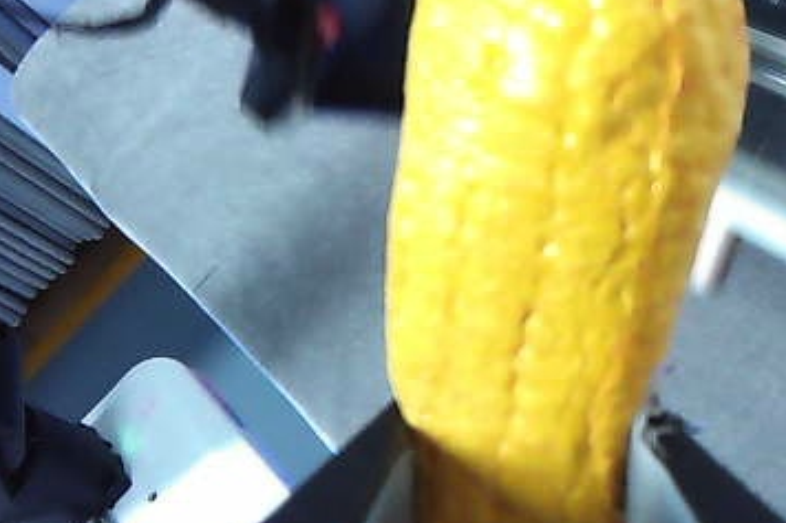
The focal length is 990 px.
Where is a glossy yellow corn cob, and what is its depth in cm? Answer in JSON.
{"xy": [579, 49], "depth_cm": 9.7}
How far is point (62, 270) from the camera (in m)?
1.794
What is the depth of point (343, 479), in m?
0.102
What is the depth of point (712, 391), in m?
0.439
